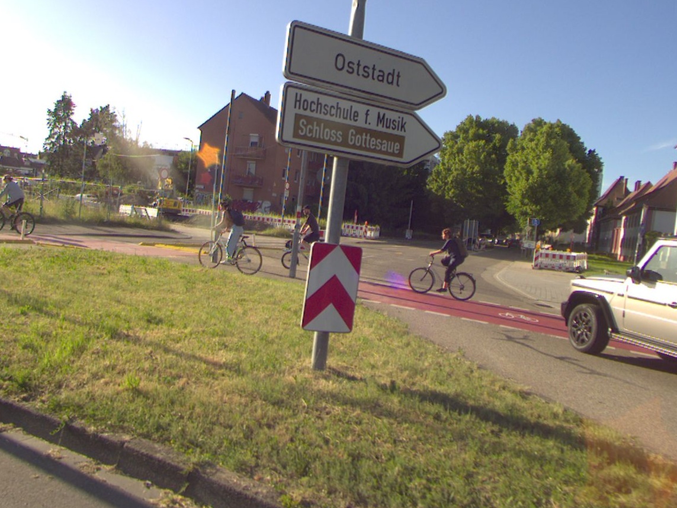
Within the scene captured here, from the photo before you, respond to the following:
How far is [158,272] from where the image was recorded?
11.1m

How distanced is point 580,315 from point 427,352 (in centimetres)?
413

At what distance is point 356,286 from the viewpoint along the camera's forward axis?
5300 millimetres

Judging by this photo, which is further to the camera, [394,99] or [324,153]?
[394,99]

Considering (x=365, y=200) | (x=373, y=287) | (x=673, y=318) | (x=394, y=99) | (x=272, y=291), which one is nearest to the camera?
(x=394, y=99)

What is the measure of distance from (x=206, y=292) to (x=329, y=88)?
5.25m

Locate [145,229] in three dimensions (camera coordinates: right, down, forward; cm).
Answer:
(-916, -114, 2687)

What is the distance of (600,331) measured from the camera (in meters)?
9.35

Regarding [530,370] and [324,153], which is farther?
[530,370]

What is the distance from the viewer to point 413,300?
1384 centimetres

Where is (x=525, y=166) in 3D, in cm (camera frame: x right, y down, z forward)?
(1600, -739, 5240)

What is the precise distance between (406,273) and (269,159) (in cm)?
4083

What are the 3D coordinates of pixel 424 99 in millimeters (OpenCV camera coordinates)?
(792, -1381, 5498)

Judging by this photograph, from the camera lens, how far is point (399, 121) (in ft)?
17.6

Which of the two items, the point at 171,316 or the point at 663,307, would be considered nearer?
the point at 171,316

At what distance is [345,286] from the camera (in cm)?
523

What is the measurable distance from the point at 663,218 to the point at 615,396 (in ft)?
254

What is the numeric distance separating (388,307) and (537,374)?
180 inches

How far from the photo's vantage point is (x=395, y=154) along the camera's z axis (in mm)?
5361

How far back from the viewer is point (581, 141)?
3127 inches

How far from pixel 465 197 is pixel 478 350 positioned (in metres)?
67.6

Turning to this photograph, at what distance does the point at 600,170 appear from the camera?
3119 inches

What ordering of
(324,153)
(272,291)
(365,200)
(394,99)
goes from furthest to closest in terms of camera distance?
(365,200) > (272,291) > (394,99) > (324,153)
